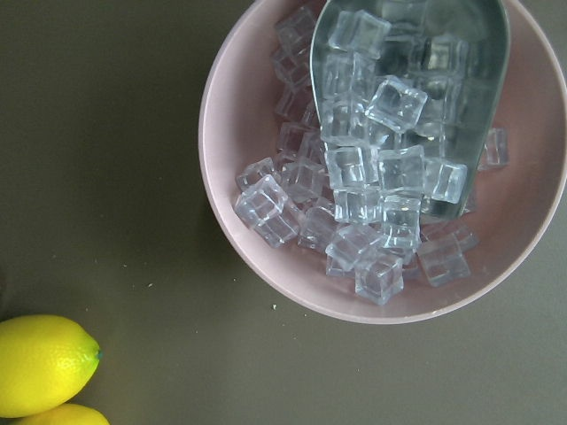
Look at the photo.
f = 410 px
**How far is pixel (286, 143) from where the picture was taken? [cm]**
29.2 cm

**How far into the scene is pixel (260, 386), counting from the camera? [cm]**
32.9 cm

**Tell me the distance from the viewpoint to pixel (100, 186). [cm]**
31.8 cm

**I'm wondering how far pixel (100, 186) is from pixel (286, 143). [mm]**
149 mm

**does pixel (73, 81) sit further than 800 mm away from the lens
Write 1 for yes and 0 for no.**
0

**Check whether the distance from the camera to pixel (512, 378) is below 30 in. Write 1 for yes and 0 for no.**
1

